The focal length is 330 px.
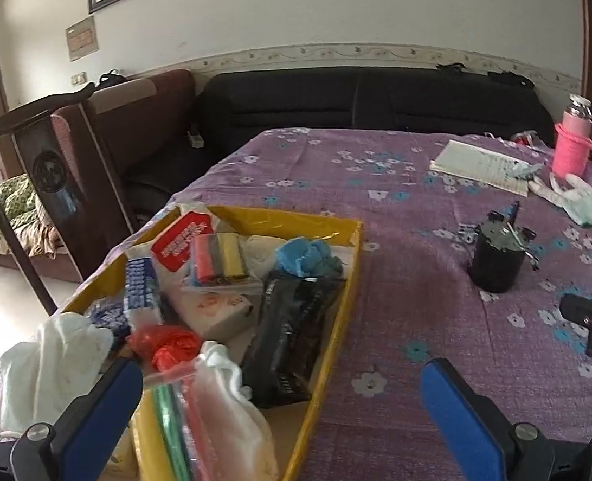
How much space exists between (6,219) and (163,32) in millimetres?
1737

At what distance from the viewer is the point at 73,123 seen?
102.5 cm

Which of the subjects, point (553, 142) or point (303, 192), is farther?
point (553, 142)

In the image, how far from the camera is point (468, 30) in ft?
4.45

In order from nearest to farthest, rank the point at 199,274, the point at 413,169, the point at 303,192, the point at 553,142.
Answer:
the point at 199,274
the point at 303,192
the point at 413,169
the point at 553,142

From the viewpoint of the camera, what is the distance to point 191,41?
1.72 m

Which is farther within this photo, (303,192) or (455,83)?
(455,83)

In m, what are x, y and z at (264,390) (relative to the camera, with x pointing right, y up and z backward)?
(-0.020, -0.094, -0.195)

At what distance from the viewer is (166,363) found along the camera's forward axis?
20.8 centimetres

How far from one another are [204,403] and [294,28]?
6.244 feet

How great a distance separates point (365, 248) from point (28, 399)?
356mm

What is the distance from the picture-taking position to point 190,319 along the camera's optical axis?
261mm

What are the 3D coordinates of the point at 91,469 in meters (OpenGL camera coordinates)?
(-0.053, -0.059, -0.059)

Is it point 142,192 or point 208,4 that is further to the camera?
point 208,4

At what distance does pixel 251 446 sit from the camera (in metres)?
0.16

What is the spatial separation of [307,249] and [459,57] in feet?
5.77

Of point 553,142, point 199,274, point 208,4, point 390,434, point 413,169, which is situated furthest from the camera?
point 208,4

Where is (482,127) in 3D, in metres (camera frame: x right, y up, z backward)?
(0.919, 0.567, -1.394)

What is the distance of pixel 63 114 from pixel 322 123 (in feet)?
3.85

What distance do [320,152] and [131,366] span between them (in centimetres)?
62.6

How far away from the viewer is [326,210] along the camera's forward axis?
1.463 feet

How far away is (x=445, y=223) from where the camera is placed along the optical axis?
1.347 feet

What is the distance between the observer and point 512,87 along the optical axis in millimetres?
1311
